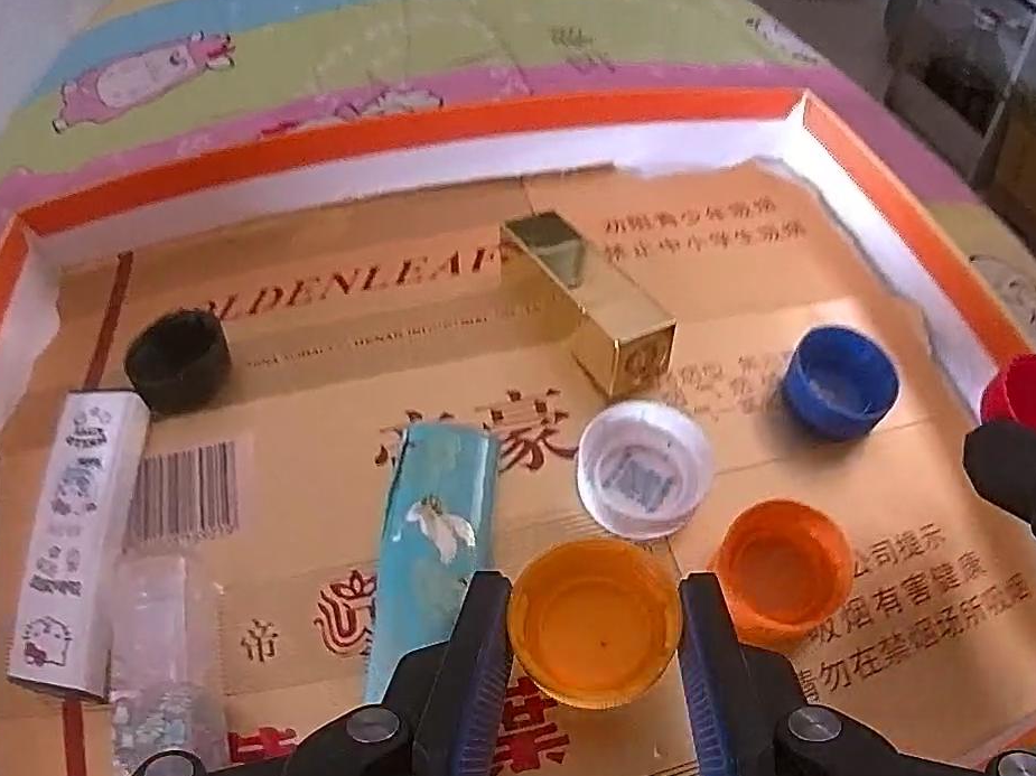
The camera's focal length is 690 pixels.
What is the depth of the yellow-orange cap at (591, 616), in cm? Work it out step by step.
Real span ≈ 3.0 cm
Edges: (557, 547), (633, 699)
Span in the image = √((633 − 557)² + (699 − 547)²) = 170 px
Depth = focal length × real span / span in the image = 690 × 3.0 / 170 = 12.2 cm
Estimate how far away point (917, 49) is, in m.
1.315
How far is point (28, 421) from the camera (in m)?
0.152
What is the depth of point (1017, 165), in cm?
110.0
